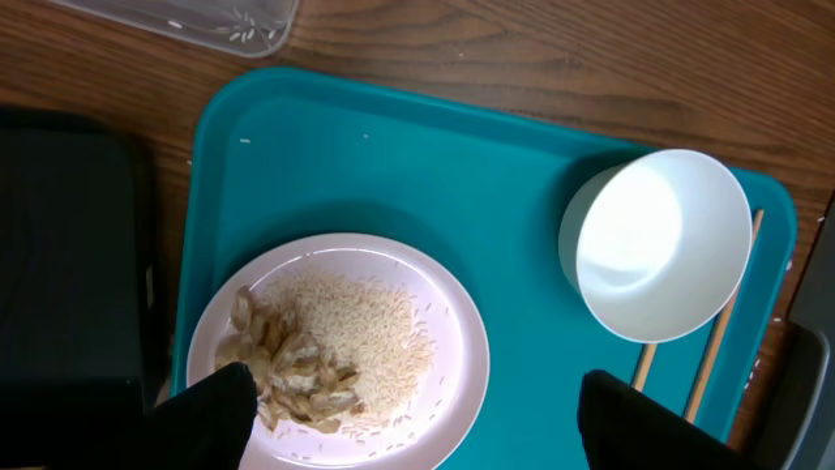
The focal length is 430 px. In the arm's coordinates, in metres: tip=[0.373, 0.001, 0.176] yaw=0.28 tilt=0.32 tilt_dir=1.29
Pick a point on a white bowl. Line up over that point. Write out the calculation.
White bowl: at (656, 219)
Where the gripper would land: (368, 243)
Error right in the picture ~ 0.200 m
Error up in the picture ~ 0.010 m
Picture right, in the arm's axes = (cos(yaw), sin(yaw)) = (cos(0.28), sin(0.28)) = (0.961, 0.276)
Picture up, in the arm's axes = (-sin(yaw), cos(yaw)) = (-0.276, 0.961)
Move = error right * picture right + error up * picture up = 0.200 * (0.961, 0.276) + 0.010 * (-0.276, 0.961) = (0.189, 0.065) m
Goal = tip + move = (0.373, 0.001) + (0.189, 0.065) = (0.562, 0.066) m
Distance to move = sqrt(0.189**2 + 0.065**2) = 0.200 m
Lined up before moving (within 0.02 m)? 0.200 >= 0.02, so no
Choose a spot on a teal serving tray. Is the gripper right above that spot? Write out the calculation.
Teal serving tray: at (332, 154)
Where the gripper would land: (368, 243)
Error right in the picture ~ -0.021 m
Error up in the picture ~ 0.052 m
Picture right, in the arm's axes = (cos(yaw), sin(yaw)) = (cos(0.28), sin(0.28)) = (0.961, 0.276)
Picture up, in the arm's axes = (-sin(yaw), cos(yaw)) = (-0.276, 0.961)
Move = error right * picture right + error up * picture up = -0.021 * (0.961, 0.276) + 0.052 * (-0.276, 0.961) = (-0.035, 0.044) m
Goal = tip + move = (0.373, 0.001) + (-0.035, 0.044) = (0.338, 0.045) m
Distance to move = sqrt((-0.035)**2 + 0.044**2) = 0.056 m
Lined up (within 0.02 m)? 0.056 >= 0.02, so no
